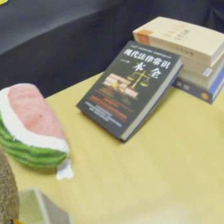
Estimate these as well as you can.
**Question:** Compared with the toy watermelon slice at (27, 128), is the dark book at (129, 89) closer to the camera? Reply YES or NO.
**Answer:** NO

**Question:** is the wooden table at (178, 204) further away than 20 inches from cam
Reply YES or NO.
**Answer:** NO

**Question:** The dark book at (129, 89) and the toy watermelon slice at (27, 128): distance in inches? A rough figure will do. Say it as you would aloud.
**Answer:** Eleven inches

